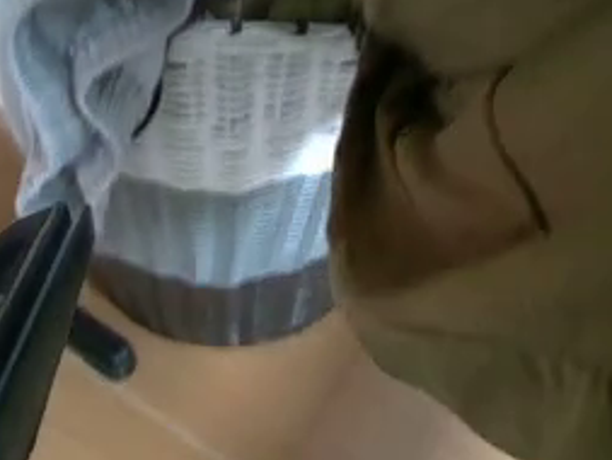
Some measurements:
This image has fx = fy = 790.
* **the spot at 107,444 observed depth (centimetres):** 78
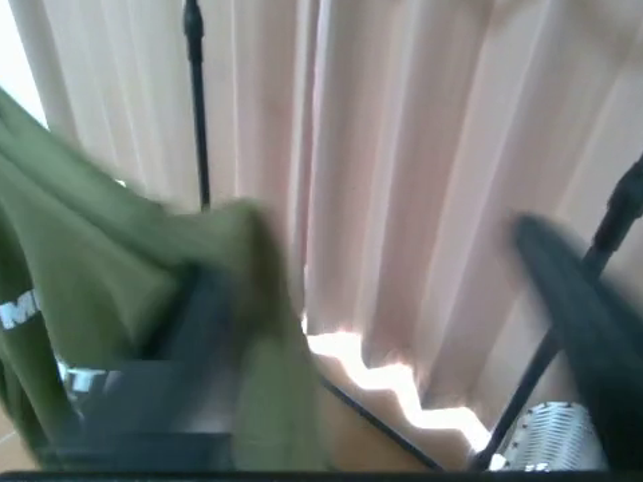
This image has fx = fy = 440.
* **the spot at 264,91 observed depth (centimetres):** 85
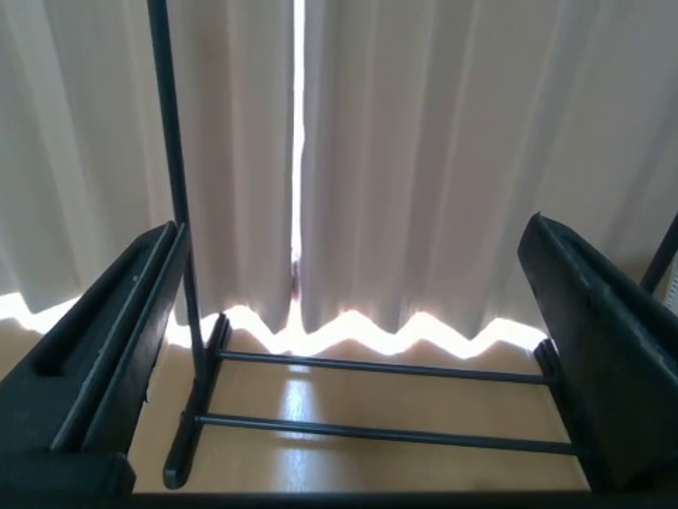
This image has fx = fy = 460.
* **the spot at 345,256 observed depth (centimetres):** 97
